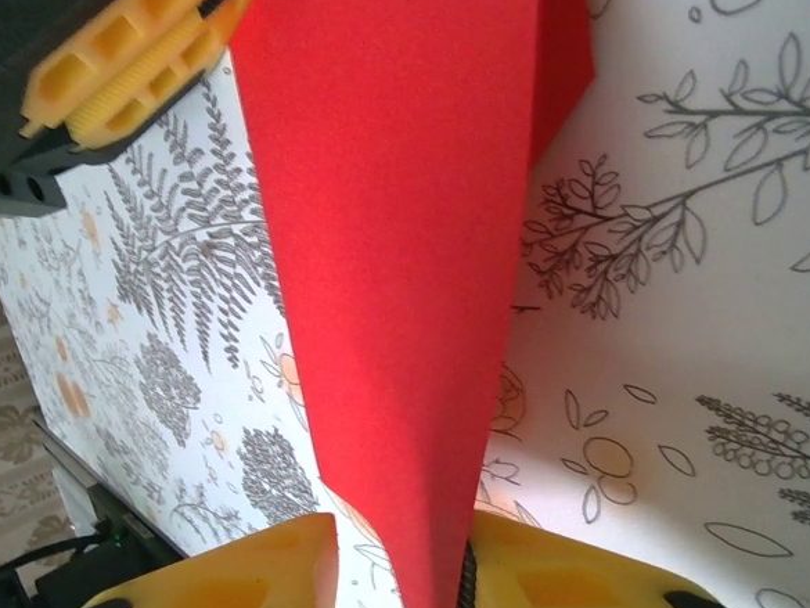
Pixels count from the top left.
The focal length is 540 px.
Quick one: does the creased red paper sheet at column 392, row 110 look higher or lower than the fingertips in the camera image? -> higher
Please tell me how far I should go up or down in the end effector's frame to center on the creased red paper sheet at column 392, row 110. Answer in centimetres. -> up 6.7 centimetres
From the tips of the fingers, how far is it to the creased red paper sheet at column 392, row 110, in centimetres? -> 7.1 centimetres
